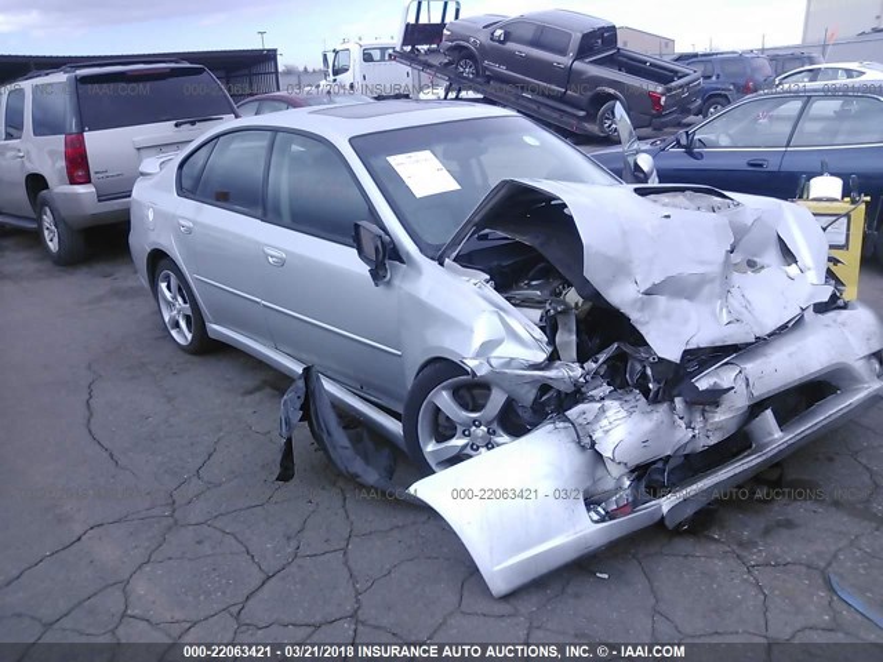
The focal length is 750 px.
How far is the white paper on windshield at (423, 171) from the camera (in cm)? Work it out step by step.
Edge pixels: (386, 158), (460, 187)
Real size ~ 38.6 cm
Apparent size = sqrt((460 - 386)**2 + (187 - 158)**2) = 79 px
Depth = focal length * real size / apparent size = 750 * 38.6 / 79 = 366.5 cm
